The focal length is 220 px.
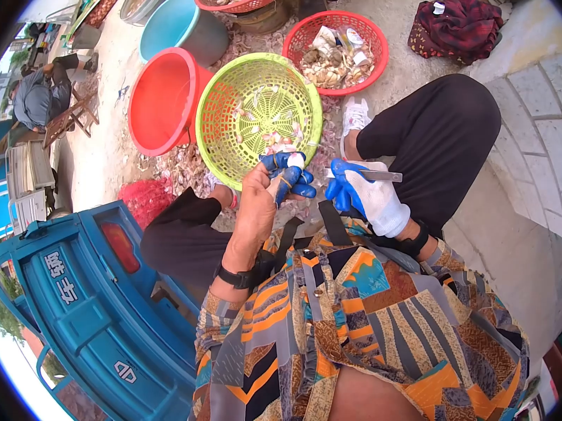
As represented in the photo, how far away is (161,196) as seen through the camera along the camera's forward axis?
1.028 meters

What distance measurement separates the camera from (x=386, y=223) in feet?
0.868

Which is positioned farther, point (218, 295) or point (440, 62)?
point (440, 62)

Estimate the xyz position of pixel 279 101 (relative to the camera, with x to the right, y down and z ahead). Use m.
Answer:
(-0.008, -0.291, 0.530)

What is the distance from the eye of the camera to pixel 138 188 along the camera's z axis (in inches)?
38.39

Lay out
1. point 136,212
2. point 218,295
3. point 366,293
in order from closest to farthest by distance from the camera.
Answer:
1. point 366,293
2. point 218,295
3. point 136,212

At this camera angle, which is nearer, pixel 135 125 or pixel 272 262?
pixel 272 262

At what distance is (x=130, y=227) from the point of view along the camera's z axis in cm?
66.8

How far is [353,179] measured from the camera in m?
0.257

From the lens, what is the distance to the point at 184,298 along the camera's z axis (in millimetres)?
675

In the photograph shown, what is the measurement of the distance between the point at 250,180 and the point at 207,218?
0.374 metres

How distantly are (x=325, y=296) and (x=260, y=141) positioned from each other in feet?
1.537

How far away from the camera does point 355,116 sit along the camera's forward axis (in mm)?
578

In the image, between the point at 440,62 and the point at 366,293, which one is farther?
the point at 440,62

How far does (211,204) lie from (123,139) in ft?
3.313

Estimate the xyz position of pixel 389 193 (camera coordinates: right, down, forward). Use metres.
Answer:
(0.142, -0.022, 0.259)

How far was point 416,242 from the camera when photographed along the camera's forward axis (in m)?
0.263

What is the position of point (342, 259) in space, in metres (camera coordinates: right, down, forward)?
(0.084, 0.067, 0.285)

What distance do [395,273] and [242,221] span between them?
21.8cm

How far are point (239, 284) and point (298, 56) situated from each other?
76.9 centimetres

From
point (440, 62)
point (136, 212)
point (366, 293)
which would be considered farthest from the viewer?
point (136, 212)

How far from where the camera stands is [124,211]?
0.668 m

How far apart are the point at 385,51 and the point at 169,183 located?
1.096 metres
